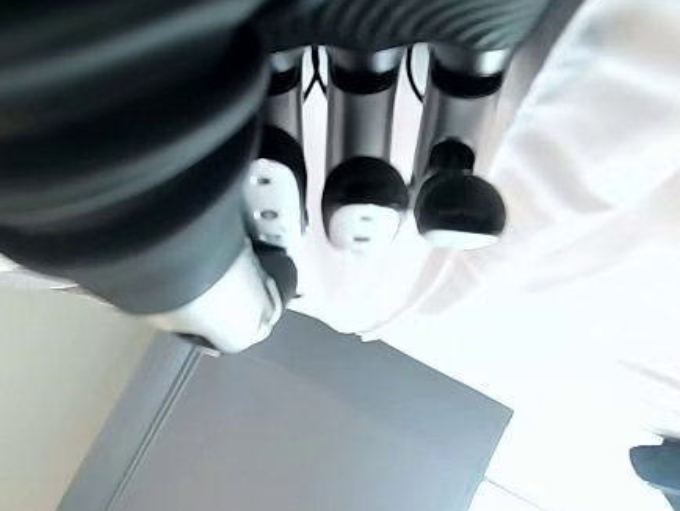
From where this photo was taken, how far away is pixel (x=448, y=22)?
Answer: Around 8.0 cm.
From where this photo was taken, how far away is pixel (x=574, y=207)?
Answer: Around 20.9 cm.
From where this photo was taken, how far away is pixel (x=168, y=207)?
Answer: Around 6.5 cm.
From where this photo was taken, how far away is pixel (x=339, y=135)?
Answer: Around 11.3 cm.
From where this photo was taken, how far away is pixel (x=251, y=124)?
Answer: Around 7.0 cm.
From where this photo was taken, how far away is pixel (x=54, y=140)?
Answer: Around 5.2 cm.
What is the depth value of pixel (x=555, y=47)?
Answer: Around 14.3 cm.
